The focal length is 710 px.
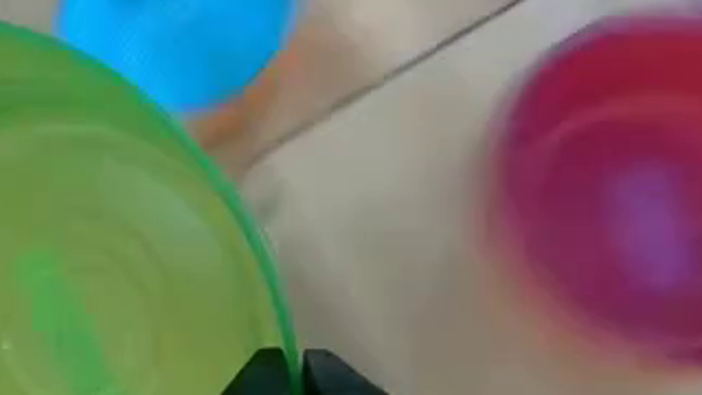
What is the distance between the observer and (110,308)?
0.130m

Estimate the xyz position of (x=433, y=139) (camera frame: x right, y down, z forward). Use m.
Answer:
(0.032, -0.023, 0.307)

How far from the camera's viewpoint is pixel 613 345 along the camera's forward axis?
225mm

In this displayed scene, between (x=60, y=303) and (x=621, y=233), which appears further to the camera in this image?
(x=621, y=233)

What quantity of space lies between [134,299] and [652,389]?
0.204m

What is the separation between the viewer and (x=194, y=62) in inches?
13.87

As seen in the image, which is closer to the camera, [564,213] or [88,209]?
[88,209]

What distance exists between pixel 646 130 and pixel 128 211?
21.7cm

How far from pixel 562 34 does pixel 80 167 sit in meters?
0.241

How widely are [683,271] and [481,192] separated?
7.6 centimetres

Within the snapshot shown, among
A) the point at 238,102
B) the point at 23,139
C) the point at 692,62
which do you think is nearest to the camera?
the point at 23,139

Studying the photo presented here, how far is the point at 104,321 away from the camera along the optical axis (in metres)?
0.131

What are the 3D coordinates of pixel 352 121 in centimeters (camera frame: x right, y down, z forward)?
(-0.1, -3.2, 31.3)

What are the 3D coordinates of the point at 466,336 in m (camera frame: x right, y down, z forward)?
(0.043, 0.053, 0.277)

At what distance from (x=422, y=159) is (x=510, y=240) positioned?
0.230ft

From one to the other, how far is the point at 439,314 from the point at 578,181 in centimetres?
7.0

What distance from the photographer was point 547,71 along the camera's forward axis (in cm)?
25.3

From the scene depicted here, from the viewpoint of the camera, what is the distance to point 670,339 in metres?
0.241

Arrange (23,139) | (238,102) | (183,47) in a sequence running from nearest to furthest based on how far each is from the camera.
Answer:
1. (23,139)
2. (238,102)
3. (183,47)

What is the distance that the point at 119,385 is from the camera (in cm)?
13.0

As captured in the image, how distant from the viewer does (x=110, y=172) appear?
12.5 centimetres

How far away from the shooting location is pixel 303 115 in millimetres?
368

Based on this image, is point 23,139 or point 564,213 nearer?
point 23,139
